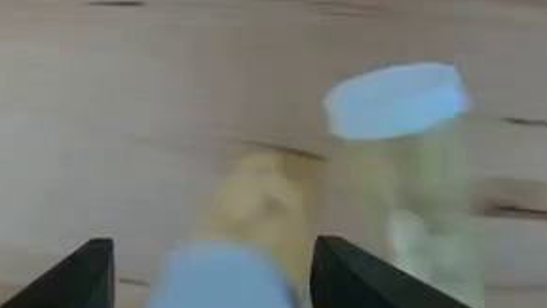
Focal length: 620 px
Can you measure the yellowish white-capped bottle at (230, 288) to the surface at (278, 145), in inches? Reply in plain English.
The yellowish white-capped bottle at (230, 288) and the surface at (278, 145) are 2.3 in apart.
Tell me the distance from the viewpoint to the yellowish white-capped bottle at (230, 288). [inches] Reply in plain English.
The camera sees the yellowish white-capped bottle at (230, 288) at a depth of 4.2 in.
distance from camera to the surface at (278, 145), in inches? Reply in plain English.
The camera's distance to the surface at (278, 145) comes out to 6.2 in.
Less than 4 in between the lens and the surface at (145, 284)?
No
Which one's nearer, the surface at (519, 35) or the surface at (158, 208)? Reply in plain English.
Of the surface at (519, 35) and the surface at (158, 208), nearest the camera position is the surface at (519, 35).
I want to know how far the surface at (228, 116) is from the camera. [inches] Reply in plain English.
Relative to the camera, the surface at (228, 116) sits at a depth of 6.1 in.
